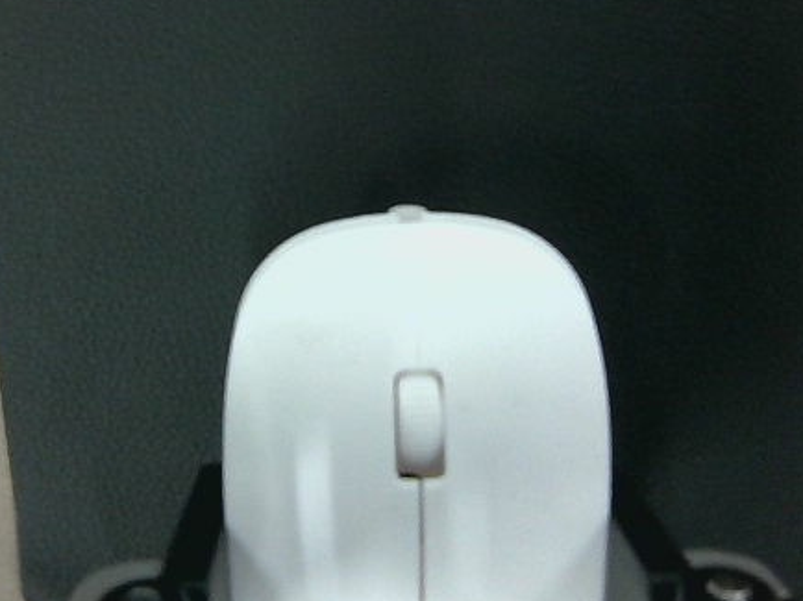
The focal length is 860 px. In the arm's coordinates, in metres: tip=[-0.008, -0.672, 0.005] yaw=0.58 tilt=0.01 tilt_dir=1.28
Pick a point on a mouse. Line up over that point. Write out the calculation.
Mouse: at (419, 407)
Going straight down, the gripper lands at: (405, 503)
Gap right in the picture ~ -0.001 m
Gap up in the picture ~ 0.030 m
Picture right, in the arm's axes = (cos(yaw), sin(yaw)) = (cos(0.58), sin(0.58)) = (0.836, 0.548)
Picture up, in the arm's axes = (-sin(yaw), cos(yaw)) = (-0.548, 0.836)
Move = gap right * picture right + gap up * picture up = -0.001 * (0.836, 0.548) + 0.030 * (-0.548, 0.836) = (-0.017, 0.025) m
Goal = tip + move = (-0.008, -0.672) + (-0.017, 0.025) = (-0.025, -0.647) m
Length of the move = sqrt((-0.017)**2 + 0.025**2) = 0.030 m
Lined up before moving (within 0.02 m)? 0.030 >= 0.02, so no
